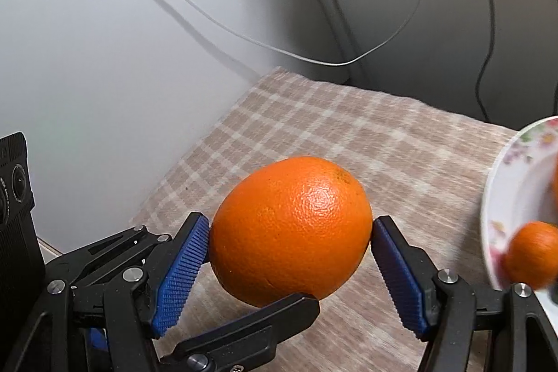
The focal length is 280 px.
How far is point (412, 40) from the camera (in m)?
0.379
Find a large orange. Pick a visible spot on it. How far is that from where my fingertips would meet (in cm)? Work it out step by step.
Where the fingertips would meet: at (289, 224), depth ≈ 12.9 cm
Large orange: at (294, 227), depth ≈ 9.5 cm
Ahead = object depth − fingertip depth = 9.5 − 12.9 = -3.4 cm
Right of the fingertips ≈ 0.1 cm
Down from the fingertips ≈ -0.8 cm
Straight-line distance = √(ahead² + right² + down²) = √((-3.4)² + 0.1² + (-0.8)²) = 3.5 cm
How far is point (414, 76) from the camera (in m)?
0.431
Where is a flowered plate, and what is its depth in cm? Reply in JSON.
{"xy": [519, 196], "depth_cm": 14.6}
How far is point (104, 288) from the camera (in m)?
0.064
